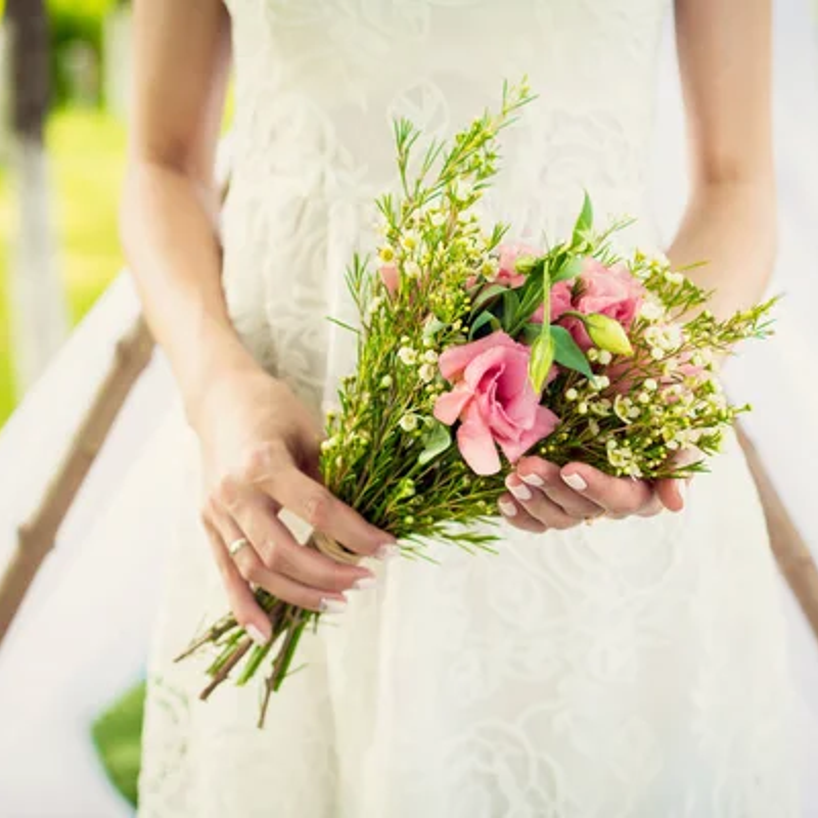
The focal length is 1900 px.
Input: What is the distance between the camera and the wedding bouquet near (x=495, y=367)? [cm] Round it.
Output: Somewhere near 103 centimetres.
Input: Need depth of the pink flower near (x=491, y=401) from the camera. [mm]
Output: The depth is 1020 millimetres.
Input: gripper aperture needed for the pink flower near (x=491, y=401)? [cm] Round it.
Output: Close to 7 centimetres.
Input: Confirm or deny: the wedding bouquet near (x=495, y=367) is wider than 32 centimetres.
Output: no
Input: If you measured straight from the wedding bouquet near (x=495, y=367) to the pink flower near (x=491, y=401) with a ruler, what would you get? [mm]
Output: It's about 20 millimetres.
